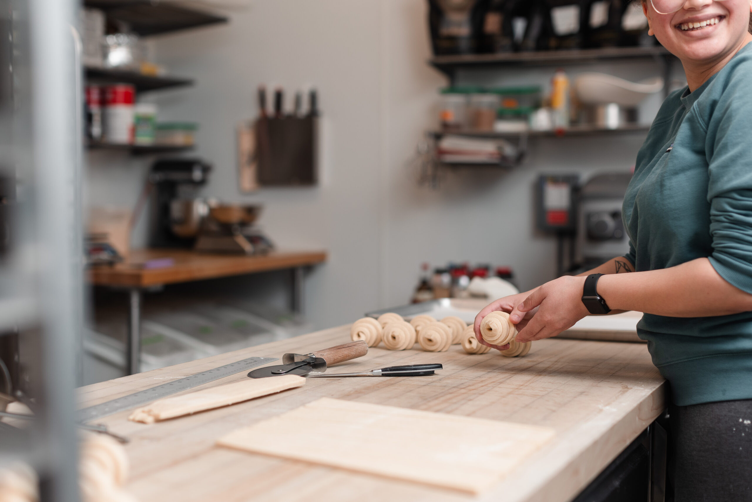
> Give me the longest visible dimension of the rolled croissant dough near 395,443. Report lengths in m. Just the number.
0.36
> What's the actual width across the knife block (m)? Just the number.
0.22
